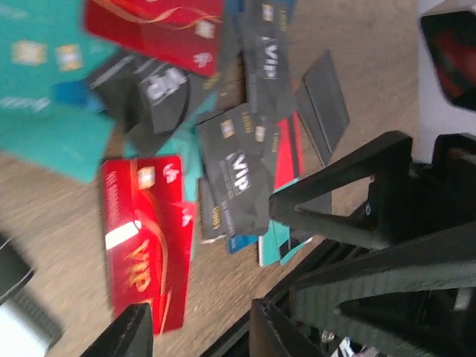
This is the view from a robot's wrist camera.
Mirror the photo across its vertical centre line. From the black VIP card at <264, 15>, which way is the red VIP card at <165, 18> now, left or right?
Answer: Right
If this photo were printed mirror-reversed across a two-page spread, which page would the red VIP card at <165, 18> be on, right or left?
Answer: Right
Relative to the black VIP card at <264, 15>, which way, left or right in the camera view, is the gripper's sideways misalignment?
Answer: Left
